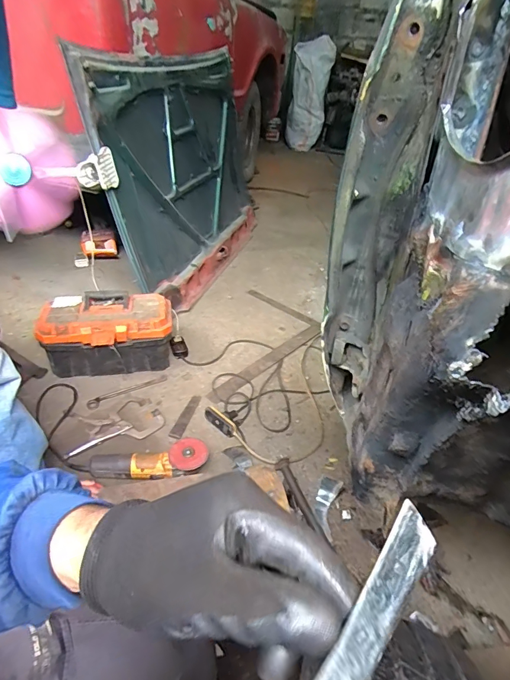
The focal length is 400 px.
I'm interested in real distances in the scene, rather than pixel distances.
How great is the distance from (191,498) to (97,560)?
5.8 cm

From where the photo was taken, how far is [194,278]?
1.753m

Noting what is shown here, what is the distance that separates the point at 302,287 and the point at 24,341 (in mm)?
1267

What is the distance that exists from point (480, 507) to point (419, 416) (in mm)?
207

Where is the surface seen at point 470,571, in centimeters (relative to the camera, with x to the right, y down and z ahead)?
(45.9, 49.4, 86.4)

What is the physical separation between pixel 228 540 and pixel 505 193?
0.237 meters

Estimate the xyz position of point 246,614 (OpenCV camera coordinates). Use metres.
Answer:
(-0.004, 0.122, 0.180)

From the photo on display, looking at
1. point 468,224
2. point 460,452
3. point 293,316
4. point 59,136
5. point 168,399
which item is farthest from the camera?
point 293,316

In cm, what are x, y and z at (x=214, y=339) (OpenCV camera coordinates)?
(-15.6, -0.3, 155.8)

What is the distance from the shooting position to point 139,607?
0.657 feet

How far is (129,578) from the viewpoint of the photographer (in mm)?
204

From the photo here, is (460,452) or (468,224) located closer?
(468,224)

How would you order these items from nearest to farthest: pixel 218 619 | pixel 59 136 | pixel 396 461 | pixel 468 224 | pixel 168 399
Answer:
pixel 218 619
pixel 468 224
pixel 396 461
pixel 168 399
pixel 59 136

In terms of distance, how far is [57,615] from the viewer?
1.629 feet

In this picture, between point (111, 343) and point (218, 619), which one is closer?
point (218, 619)

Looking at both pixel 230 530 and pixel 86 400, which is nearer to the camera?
pixel 230 530

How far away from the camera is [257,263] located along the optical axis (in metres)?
2.110

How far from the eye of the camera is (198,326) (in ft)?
5.329

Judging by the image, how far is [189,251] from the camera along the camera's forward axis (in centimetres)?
175.7

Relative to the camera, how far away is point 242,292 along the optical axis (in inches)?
73.21

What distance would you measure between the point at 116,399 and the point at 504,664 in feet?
3.603

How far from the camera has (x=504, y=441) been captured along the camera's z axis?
12.11 inches

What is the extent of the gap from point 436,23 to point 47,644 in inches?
30.04
